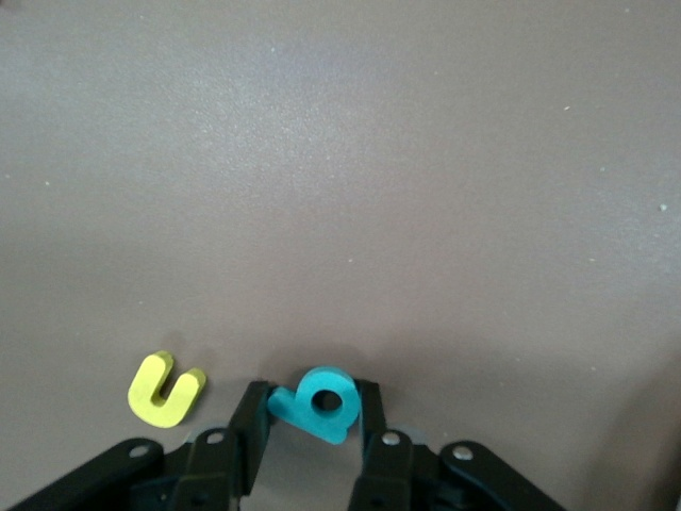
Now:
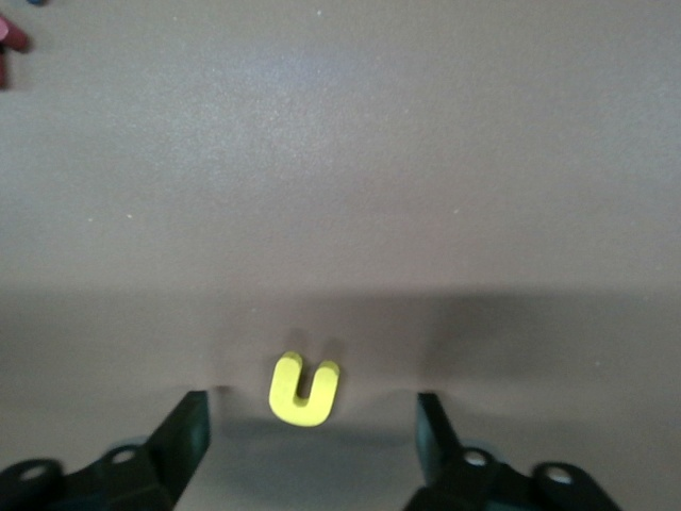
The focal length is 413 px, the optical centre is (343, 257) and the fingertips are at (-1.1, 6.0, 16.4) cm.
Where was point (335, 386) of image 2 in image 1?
[195, 394]
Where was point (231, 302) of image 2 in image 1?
[121, 290]
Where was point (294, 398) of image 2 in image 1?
[152, 397]
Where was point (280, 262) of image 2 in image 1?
[177, 264]
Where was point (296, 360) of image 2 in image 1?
[165, 360]
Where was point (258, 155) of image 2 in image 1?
[183, 161]
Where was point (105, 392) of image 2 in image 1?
out of view
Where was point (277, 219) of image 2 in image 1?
[185, 223]
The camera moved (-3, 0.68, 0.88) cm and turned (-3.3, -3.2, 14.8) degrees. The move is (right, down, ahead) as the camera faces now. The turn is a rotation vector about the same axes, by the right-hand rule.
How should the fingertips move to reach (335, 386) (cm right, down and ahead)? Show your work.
Same point in image 1: (195, 394)
Lens distortion: small
Corrected for the turn = (195, 394) rotated by (3.3, 3.2, -14.8) degrees = (258, 395)
Parallax in x = 258 - 335 = -77 px
Pixels from centre = 258 - 343 = -85 px
Depth = (focal length · move right - pixels from centre · move ahead) / parallax = (413 · (-3) - (-85) · 0.88) / (-77) = (-1239 - (-74.8)) / (-77) = -1164.2 / (-77) = 15.1 cm
Right of the camera = (x - centre x) · depth / focal length = (335 - 343) · 15.1 / 413 = -0.3 cm
Down from the camera = (y - centre y) · depth / focal length = (386 - 257) · 15.1 / 413 = 4.7 cm
Offset = (right, down, depth) - fingertips = (-0.3, 4.7, 15.1) - (-1.1, 6.0, 16.4) = (0.8, -1.3, -1.3) cm
Between the fingers? maybe
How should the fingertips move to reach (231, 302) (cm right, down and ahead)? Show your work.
Same point in image 1: (121, 290)
Lens distortion: small
Corrected for the turn = (121, 290) rotated by (3.3, 3.2, -14.8) degrees = (163, 317)
Parallax in x = 163 - 231 = -68 px
Pixels from centre = 163 - 343 = -180 px
Depth = (focal length · move right - pixels from centre · move ahead) / parallax = (413 · (-3) - (-180) · 0.88) / (-68) = (-1239 - (-158.4)) / (-68) = -1080.6 / (-68) = 15.9 cm
Right of the camera = (x - centre x) · depth / focal length = (231 - 343) · 15.9 / 413 = -4.3 cm
Down from the camera = (y - centre y) · depth / focal length = (302 - 257) · 15.9 / 413 = 1.7 cm
Offset = (right, down, depth) - fingertips = (-4.3, 1.7, 15.9) - (-1.1, 6.0, 16.4) = (-3.2, -4.3, -0.5) cm
Between the fingers? no
